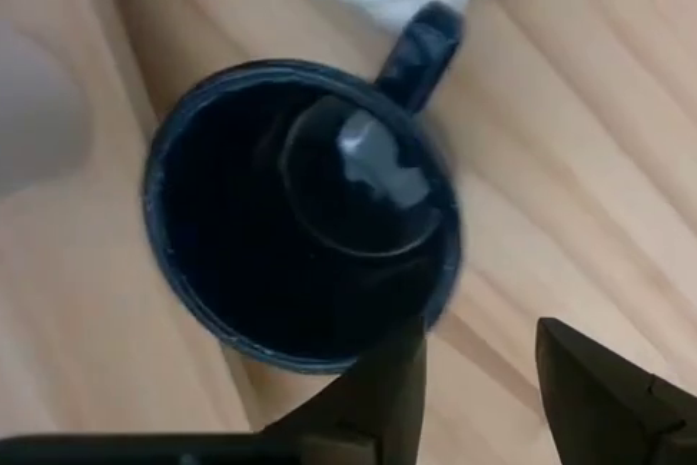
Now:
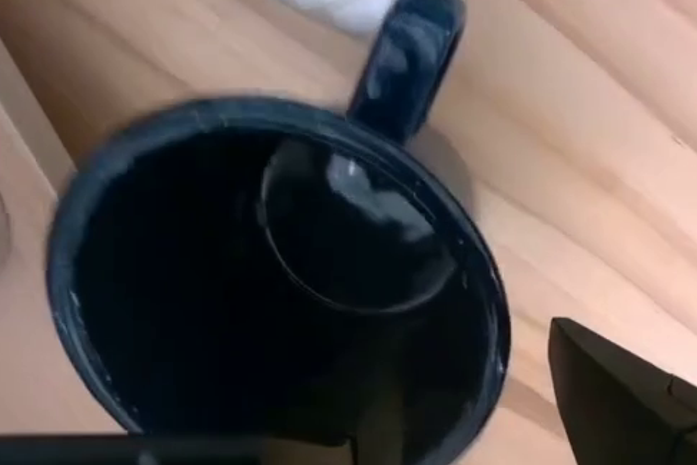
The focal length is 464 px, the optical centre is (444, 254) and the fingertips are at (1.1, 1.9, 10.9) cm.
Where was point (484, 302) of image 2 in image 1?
[447, 248]
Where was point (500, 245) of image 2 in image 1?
[473, 217]
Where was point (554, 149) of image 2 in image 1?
[525, 145]
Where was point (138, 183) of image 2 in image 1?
[215, 118]
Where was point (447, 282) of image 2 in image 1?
[426, 239]
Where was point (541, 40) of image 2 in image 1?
[525, 60]
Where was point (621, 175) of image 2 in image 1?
[574, 173]
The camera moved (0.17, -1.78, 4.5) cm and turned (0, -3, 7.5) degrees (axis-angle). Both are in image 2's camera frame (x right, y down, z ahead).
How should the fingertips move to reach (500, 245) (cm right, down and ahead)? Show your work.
Match in image 1: (473, 217)
Lens distortion: small
Without the rotation = (473, 217) rotated by (0, 3, -7.5) degrees = (492, 212)
Disparity in y = 212 - 245 = -33 px
Pixels from centre = 212 - 254 = -42 px
Depth = (focal length · move down - pixels from centre · move ahead) / disparity = (464 · (-1.78) - (-42) · 4.5) / (-33) = (-825.92 - (-189)) / (-33) = -636.92 / (-33) = 19.3 cm
Right of the camera = (x - centre x) · depth / focal length = (500 - 444) · 19.3 / 464 = 2.3 cm
Down from the camera = (y - centre y) · depth / focal length = (245 - 254) · 19.3 / 464 = -0.4 cm
From the fingertips = (right, down, depth) - fingertips = (2.3, -0.4, 19.3) - (1.1, 1.9, 10.9) = (1.2, -2.3, 8.4) cm
Is that point where the fingertips would close? no
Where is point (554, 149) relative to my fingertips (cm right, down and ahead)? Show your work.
Match in image 1: (525, 145)
Lens distortion: small
Without the rotation = (525, 145) rotated by (0, 3, -7.5) degrees = (535, 133)
Disparity in x = 535 - 554 = -19 px
Pixels from centre = 535 - 444 = 91 px
Depth = (focal length · move right - pixels from centre · move ahead) / disparity = (464 · 0.17 - 91 · 4.5) / (-19) = (78.88 - 409.5) / (-19) = -330.62 / (-19) = 17.4 cm
Right of the camera = (x - centre x) · depth / focal length = (554 - 444) · 17.4 / 464 = 4.1 cm
Down from the camera = (y - centre y) · depth / focal length = (149 - 254) · 17.4 / 464 = -3.9 cm
From the fingertips = (right, down, depth) - fingertips = (4.1, -3.9, 17.4) - (1.1, 1.9, 10.9) = (3.0, -5.8, 6.5) cm
Is that point where the fingertips would close? no
